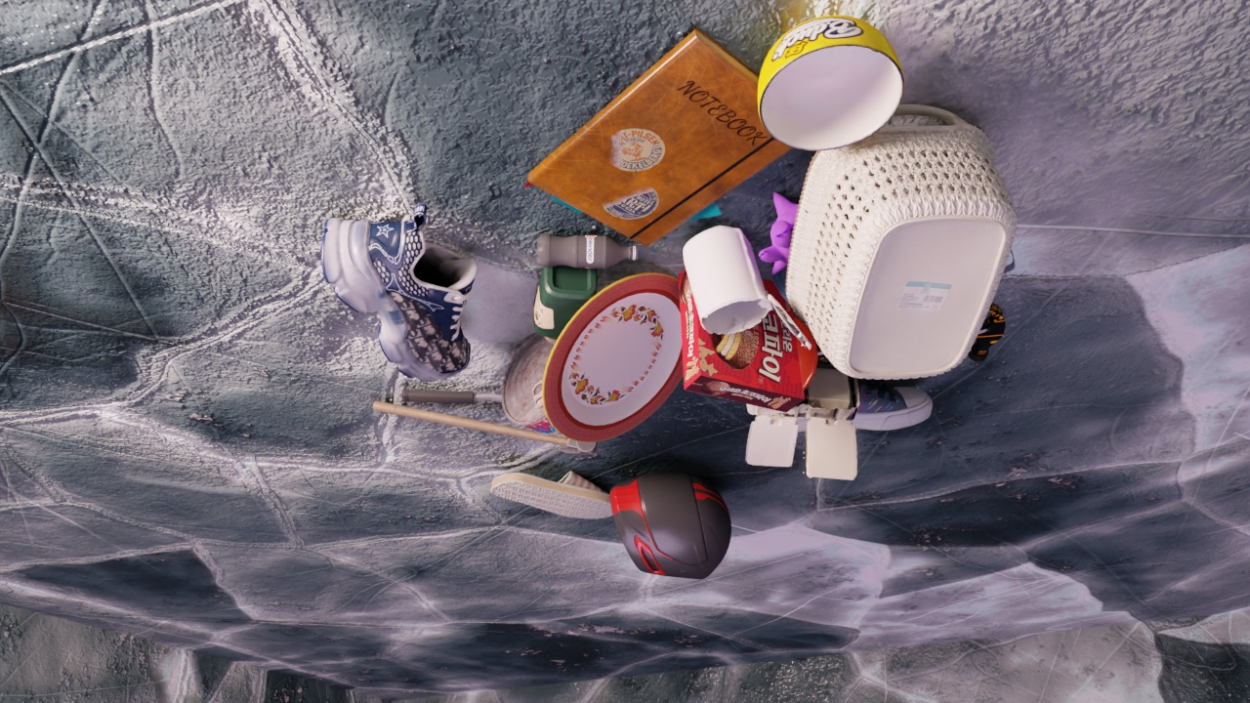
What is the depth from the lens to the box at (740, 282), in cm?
94.8
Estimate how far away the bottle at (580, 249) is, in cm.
97.8
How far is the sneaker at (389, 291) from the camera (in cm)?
100.7
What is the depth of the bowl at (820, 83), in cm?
74.6
